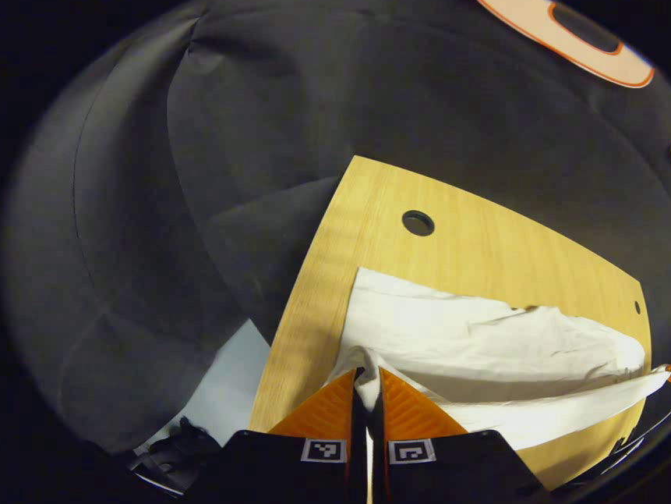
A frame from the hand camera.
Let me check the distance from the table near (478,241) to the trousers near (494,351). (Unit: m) 0.218 m
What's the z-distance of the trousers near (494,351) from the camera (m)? 0.259 m
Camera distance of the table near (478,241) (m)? 0.383 m
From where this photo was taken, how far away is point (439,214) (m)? 0.409 m
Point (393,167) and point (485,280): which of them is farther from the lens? point (393,167)
